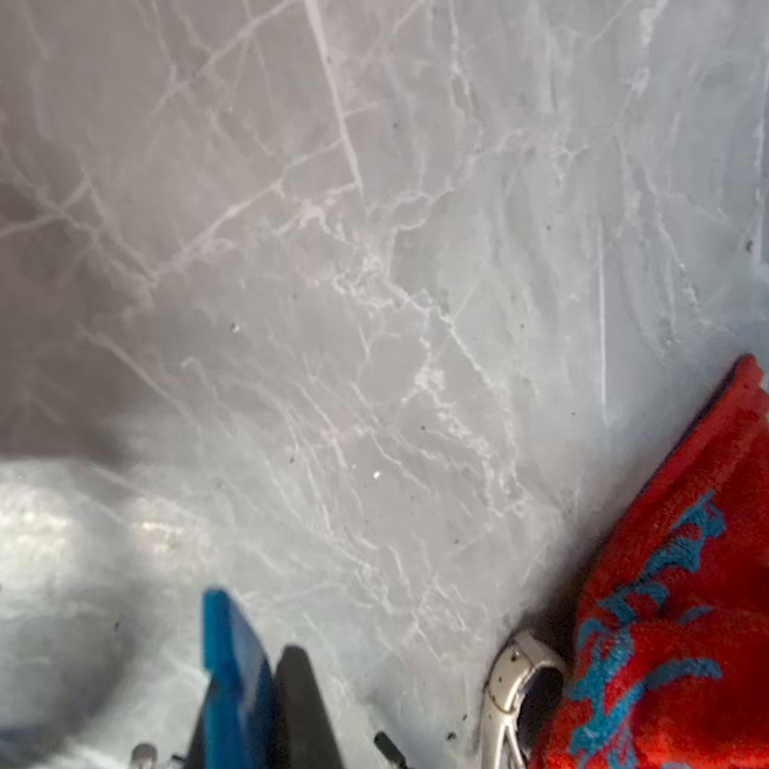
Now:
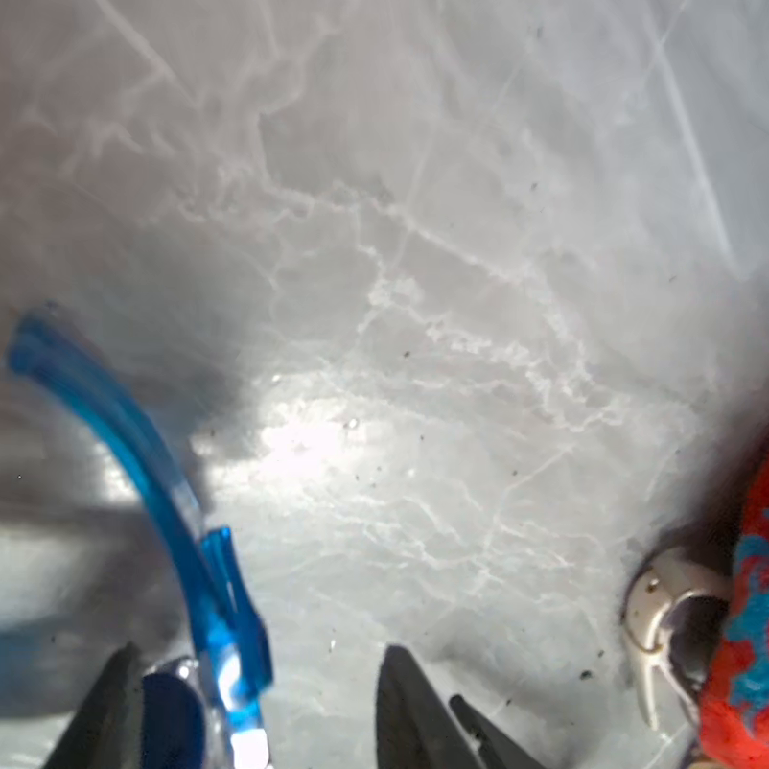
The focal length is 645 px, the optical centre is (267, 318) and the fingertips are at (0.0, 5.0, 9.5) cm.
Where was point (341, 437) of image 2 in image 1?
[366, 485]
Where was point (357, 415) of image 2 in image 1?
[380, 469]
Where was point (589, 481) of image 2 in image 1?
[495, 560]
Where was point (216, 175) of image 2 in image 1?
[361, 263]
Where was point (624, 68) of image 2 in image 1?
[582, 264]
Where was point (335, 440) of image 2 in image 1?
[362, 486]
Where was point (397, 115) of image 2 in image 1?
[467, 255]
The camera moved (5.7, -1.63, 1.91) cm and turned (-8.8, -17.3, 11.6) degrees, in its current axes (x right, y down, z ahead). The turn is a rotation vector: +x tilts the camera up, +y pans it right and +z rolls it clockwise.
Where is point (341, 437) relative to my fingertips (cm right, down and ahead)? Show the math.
Same point in image 1: (366, 485)
Lens distortion: small
Without the rotation = (366, 485) rotated by (8.8, 17.3, -11.6) degrees = (601, 349)
Shift in x = 601 - 341 = 260 px
Pixels from centre = 601 - 267 = 334 px
Depth = (focal length * move right - pixels from centre * move ahead) / shift = (645 * 5.7 - 334 * 1.91) / 260 = (3676.5 - 637.94) / 260 = 3038.56 / 260 = 11.7 cm
Right of the camera: about 1.3 cm
Down from the camera: about 2.0 cm
Offset = (right, down, depth) - fingertips = (1.3, 2.0, 11.7) - (0.0, 5.0, 9.5) = (1.3, -3.0, 2.2) cm
Between the fingers? no
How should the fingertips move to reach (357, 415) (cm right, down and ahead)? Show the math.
Same point in image 1: (380, 469)
Lens distortion: small
Without the rotation = (380, 469) rotated by (8.8, 17.3, -11.6) degrees = (615, 329)
Shift in x = 615 - 357 = 258 px
Pixels from centre = 615 - 267 = 348 px
Depth = (focal length * move right - pixels from centre * move ahead) / shift = (645 * 5.7 - 348 * 1.91) / 258 = (3676.5 - 664.68) / 258 = 3011.82 / 258 = 11.7 cm
Right of the camera: about 1.6 cm
Down from the camera: about 1.6 cm
Offset = (right, down, depth) - fingertips = (1.6, 1.6, 11.7) - (0.0, 5.0, 9.5) = (1.6, -3.4, 2.2) cm
Between the fingers? no
